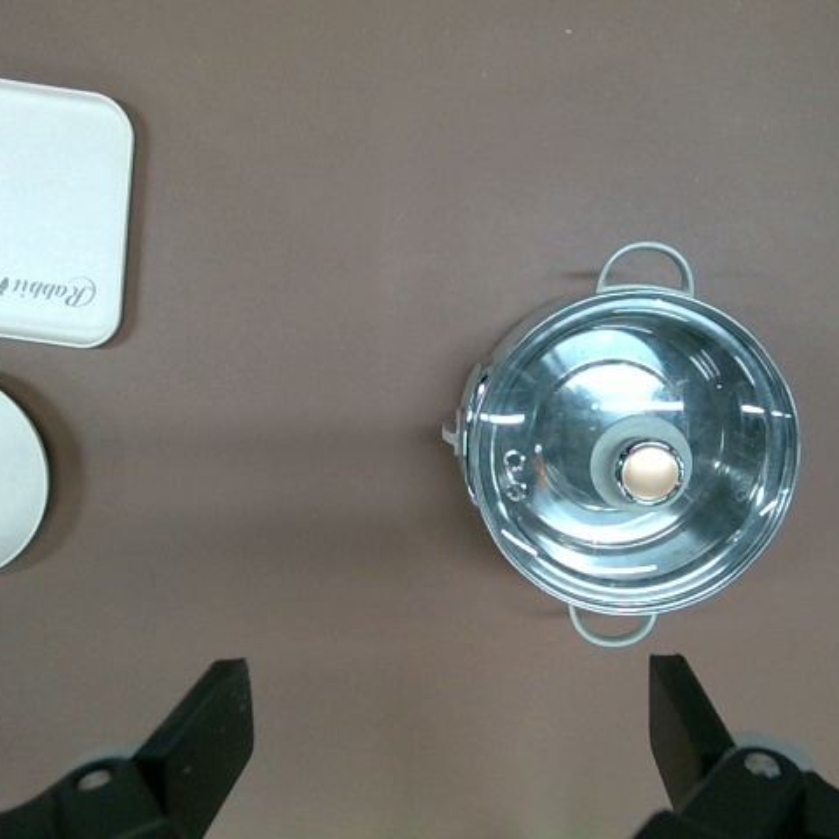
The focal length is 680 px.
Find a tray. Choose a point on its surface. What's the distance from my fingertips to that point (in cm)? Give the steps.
Where the fingertips would meet: at (451, 668), depth ≈ 16.4 cm
Tray: at (30, 158), depth ≈ 58.1 cm
Forward = object depth − fingertip depth = 58.1 − 16.4 = 41.7 cm
Right of the fingertips ≈ -39.2 cm
Down from the fingertips ≈ -28.9 cm
Straight-line distance = √(forward² + right² + down²) = √(41.7² + (-39.2)² + (-28.9)²) = 64.1 cm
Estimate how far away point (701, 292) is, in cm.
60.4
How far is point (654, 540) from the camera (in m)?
0.544
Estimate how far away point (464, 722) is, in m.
0.662
